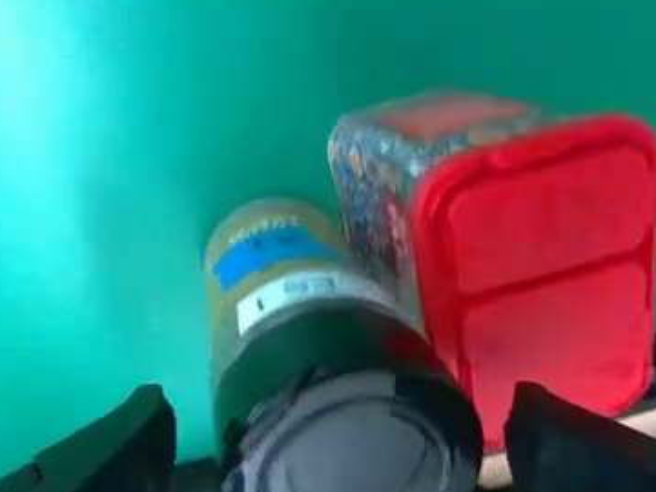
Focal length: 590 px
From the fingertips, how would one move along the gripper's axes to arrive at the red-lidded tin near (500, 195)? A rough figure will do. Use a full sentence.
The gripper-frame move from the fingertips to the red-lidded tin near (500, 195) is 3 centimeters to the right, 4 centimeters up and 1 centimeter forward.
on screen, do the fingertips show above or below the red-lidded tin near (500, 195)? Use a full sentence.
The fingertips appear below the red-lidded tin near (500, 195) in the image.
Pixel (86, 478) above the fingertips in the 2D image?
No.
